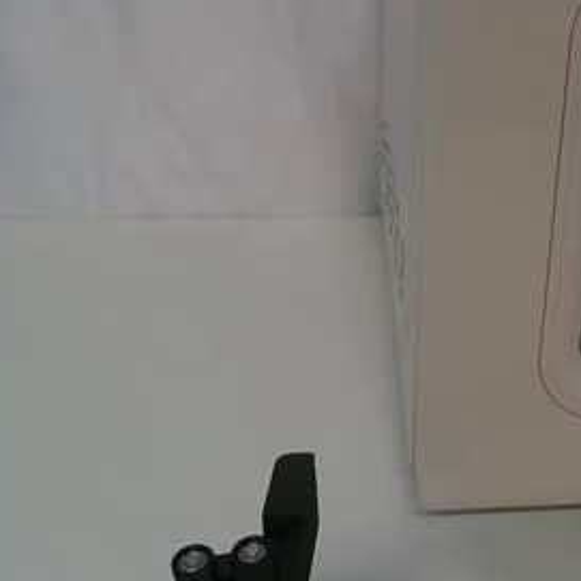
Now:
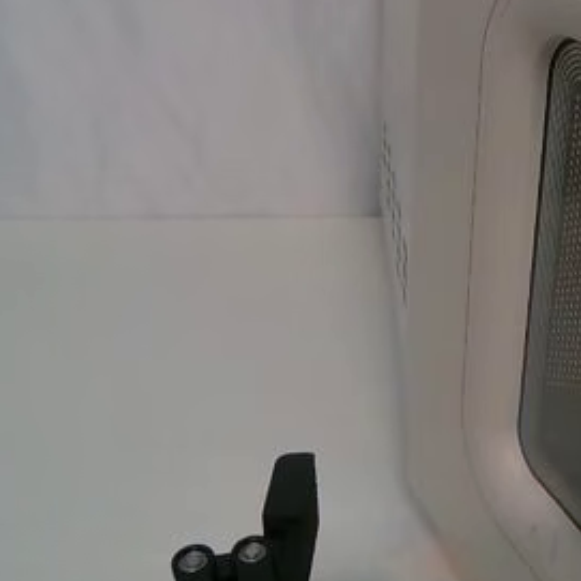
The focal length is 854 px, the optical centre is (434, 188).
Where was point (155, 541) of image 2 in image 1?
[158, 540]
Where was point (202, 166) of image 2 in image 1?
[201, 165]
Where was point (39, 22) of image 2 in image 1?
[37, 21]
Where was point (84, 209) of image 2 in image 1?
[82, 208]
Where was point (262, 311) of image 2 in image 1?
[262, 311]
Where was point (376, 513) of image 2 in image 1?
[378, 512]
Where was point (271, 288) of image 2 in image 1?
[270, 287]
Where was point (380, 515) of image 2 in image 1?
[383, 514]
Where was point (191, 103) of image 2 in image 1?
[190, 103]
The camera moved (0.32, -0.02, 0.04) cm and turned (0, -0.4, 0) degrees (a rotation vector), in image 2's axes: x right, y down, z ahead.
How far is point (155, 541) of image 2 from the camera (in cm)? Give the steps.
Match in image 1: (158, 540)
Lens distortion: small
With the camera's turn undone = (158, 540) rotated by (0, 0.4, 0) degrees = (165, 539)
Disparity in x = 165 - 155 = 10 px
Pixels from centre = 165 - 434 = -269 px
Depth = (focal length * move right - pixels from centre * move ahead) / disparity = (854 * 0.32 - (-269) * 0.04) / 10 = (273.28 - (-10.76)) / 10 = 284.04 / 10 = 28.4 cm
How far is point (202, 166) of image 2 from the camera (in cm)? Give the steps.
Match in image 1: (201, 165)
Lens distortion: small
With the camera's turn undone = (201, 165) rotated by (0, 0.4, 0) degrees = (207, 165)
Disparity in x = 207 - 202 = 5 px, too small to triangulate
Depth by eye ≈ 55.2 cm
